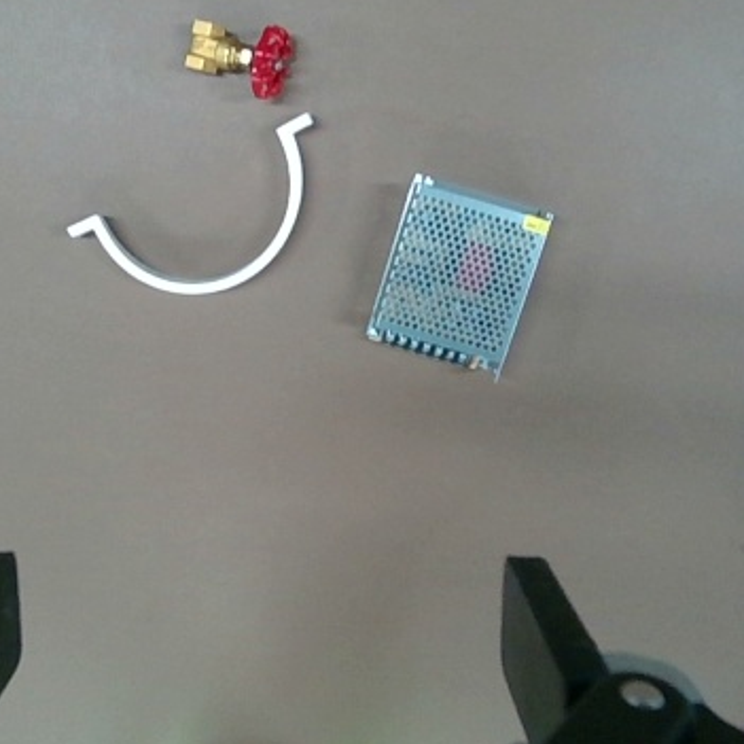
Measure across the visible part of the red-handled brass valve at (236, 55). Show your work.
Actual size ≈ 7.2 cm
Edges: (192, 46), (289, 66)
Size in pixels = √((289 − 192)² + (66 − 46)²) = 99 px
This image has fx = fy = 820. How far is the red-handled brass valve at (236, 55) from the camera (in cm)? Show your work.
Distance = focal length × actual size ÷ size in pixels = 820 × 7.2 ÷ 99 = 59.6 cm
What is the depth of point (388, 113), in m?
0.611
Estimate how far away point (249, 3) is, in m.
0.600
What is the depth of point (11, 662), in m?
0.149
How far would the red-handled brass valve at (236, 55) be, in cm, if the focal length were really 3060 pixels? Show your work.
Distance = focal length × actual size ÷ size in pixels = 3060 × 7.2 ÷ 99 = 222.5 cm
